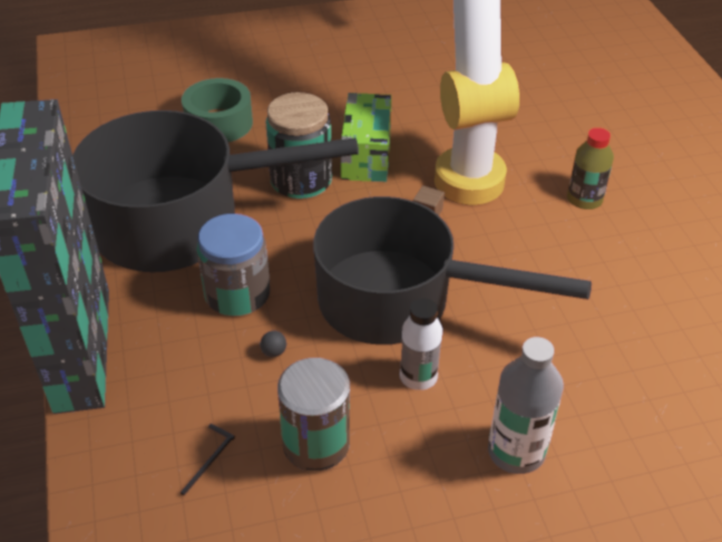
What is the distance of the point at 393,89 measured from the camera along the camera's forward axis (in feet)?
5.002

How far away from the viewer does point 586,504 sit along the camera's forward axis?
3.229 feet

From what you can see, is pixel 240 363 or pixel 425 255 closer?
pixel 240 363

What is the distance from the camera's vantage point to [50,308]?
0.949m

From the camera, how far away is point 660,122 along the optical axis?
4.814 ft

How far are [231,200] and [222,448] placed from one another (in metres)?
0.366

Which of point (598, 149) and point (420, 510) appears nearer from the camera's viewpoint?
point (420, 510)

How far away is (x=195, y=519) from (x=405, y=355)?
0.944ft

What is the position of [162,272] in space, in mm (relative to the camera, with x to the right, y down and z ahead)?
(-258, 2, 1226)

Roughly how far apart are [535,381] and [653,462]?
8.18 inches

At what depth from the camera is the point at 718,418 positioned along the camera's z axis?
1063 mm

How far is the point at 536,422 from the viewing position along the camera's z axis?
944 mm

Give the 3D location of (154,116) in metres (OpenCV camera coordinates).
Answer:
(-0.281, -0.210, 1.287)

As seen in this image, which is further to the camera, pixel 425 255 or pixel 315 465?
pixel 425 255

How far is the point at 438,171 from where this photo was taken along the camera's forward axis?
1.326m

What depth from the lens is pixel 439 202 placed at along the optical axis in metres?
1.286

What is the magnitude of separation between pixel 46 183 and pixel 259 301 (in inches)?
13.44
